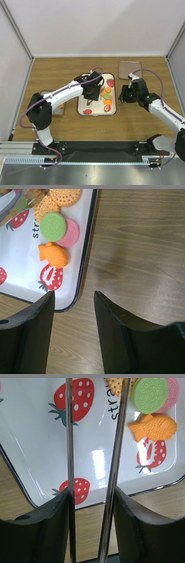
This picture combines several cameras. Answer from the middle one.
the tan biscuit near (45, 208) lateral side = left
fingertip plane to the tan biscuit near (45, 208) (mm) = 166
